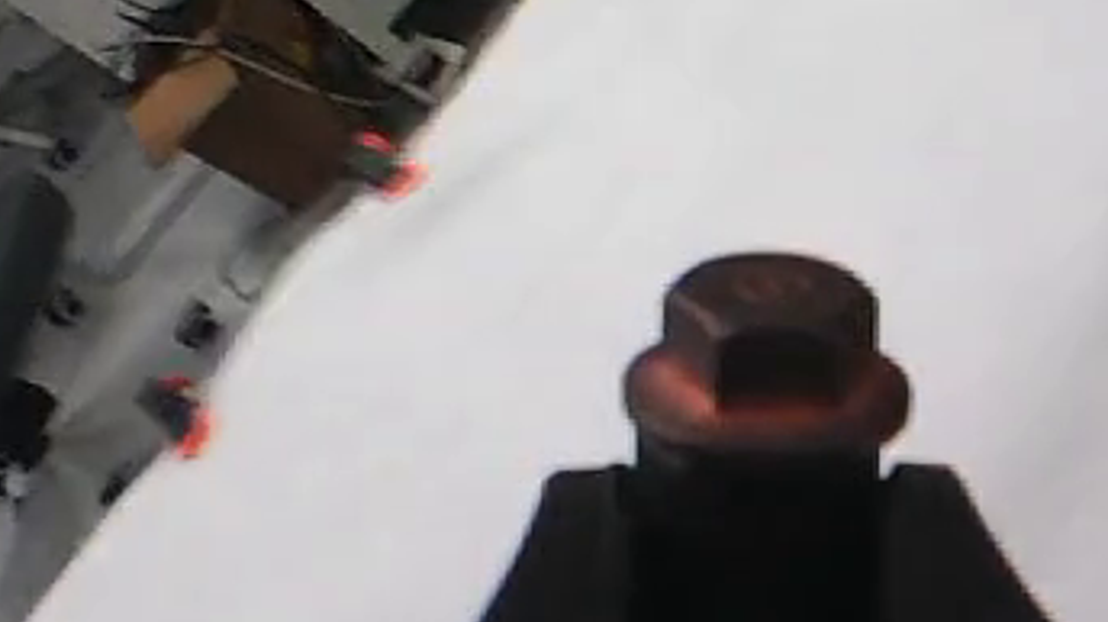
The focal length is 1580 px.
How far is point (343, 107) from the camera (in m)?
2.476
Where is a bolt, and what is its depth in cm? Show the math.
Position in the image: (764, 362)
Edge pixels: (645, 354), (877, 354)
Size in the image = 877 - 645 = 232 px
Real size ~ 1.6 cm
Depth = focal length * real size / size in the image = 1580 * 1.6 / 232 = 10.9 cm
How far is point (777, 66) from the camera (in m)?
0.534
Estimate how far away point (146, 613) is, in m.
0.585
